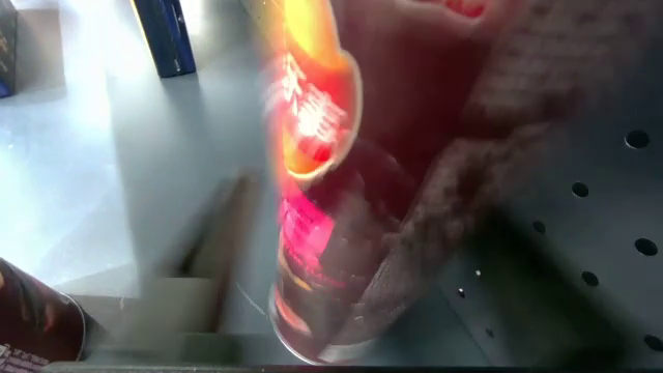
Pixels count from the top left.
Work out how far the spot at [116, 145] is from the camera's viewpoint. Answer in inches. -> The depth is 10.9 in.
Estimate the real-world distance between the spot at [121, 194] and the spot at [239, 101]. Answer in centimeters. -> approx 13.5 cm
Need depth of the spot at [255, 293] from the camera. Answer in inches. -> About 8.3 in.
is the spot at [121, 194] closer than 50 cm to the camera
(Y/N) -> Y
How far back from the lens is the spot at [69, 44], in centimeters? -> Looks like 36.1 cm.
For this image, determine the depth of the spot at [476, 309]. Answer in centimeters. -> 18.3 cm, roughly.
